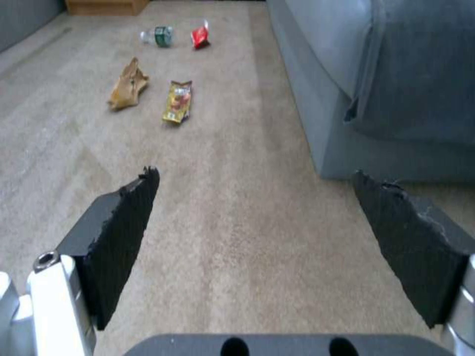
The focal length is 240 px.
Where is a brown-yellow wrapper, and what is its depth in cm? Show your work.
Pixel: (178, 101)
Opposite edges: (167, 98), (190, 104)
Span in pixels = sqrt((190 - 167)**2 + (104 - 98)**2) = 24 px
Actual span ~ 7.9 cm
Depth = focal length * actual span / span in pixels = 240 * 7.9 / 24 = 79.0 cm
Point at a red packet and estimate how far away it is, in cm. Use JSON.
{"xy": [200, 35], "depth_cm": 111.1}
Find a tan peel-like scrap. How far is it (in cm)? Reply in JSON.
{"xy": [127, 90], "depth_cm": 78.3}
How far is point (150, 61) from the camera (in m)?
1.023
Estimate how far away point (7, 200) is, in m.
0.528
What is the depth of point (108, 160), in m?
0.615
